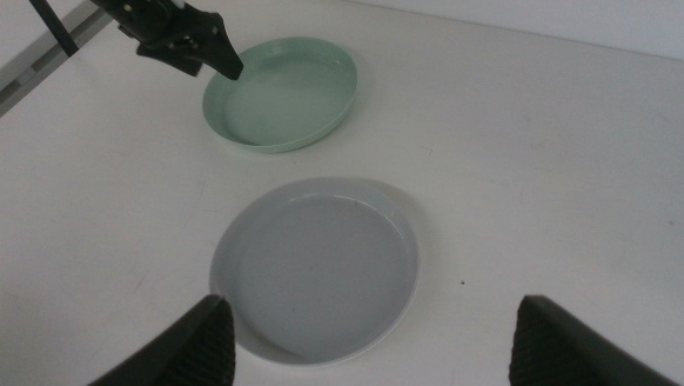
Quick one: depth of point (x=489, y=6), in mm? 643 mm or so.
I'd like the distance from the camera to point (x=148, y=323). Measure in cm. It's about 47.3 cm away.
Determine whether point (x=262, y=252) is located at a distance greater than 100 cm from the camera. no
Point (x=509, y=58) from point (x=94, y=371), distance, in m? Best guess: 0.528 m.
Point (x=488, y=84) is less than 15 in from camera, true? no
